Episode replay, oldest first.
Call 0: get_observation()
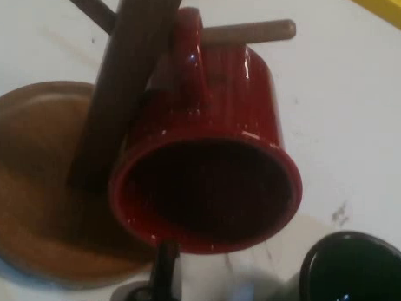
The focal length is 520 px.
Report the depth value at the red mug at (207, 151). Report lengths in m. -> 0.326
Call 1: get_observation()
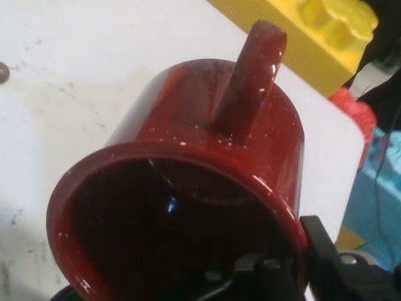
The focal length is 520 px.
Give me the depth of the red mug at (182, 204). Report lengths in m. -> 0.241
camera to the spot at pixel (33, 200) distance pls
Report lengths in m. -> 0.382
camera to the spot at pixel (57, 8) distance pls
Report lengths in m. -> 0.493
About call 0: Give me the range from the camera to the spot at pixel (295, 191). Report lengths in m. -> 0.266
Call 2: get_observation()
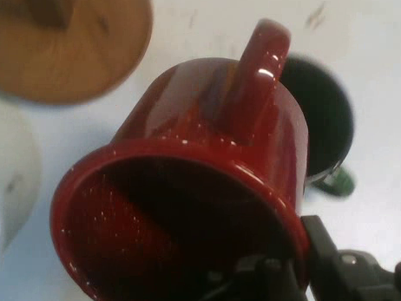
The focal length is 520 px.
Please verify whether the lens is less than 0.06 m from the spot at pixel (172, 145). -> nope
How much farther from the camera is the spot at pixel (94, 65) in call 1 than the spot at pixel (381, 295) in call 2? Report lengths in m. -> 0.365
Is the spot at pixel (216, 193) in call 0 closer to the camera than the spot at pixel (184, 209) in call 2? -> nope
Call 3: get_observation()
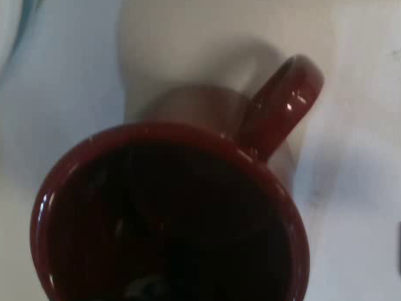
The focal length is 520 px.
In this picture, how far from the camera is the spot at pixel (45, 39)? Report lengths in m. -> 0.255
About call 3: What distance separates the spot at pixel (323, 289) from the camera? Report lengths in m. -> 0.278
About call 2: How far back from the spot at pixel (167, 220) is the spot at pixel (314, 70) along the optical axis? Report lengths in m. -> 0.114
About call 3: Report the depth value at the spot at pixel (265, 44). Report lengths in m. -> 0.240
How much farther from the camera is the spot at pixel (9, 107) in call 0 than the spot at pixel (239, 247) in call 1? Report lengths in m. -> 0.114
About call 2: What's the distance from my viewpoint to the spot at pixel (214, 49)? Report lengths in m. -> 0.426
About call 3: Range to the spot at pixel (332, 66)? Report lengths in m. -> 0.239
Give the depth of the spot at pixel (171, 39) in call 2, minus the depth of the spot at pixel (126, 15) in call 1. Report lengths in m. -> -0.110
